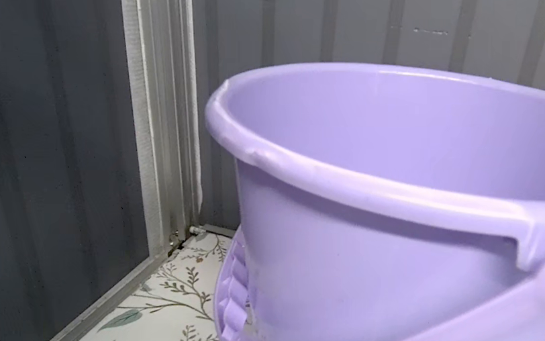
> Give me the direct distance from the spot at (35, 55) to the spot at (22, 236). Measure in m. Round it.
0.12m
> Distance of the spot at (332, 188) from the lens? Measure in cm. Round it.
13cm
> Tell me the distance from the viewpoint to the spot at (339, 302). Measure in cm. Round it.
15cm
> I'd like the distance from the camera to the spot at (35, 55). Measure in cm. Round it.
35cm
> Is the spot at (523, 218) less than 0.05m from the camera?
No
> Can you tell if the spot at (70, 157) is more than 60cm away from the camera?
No
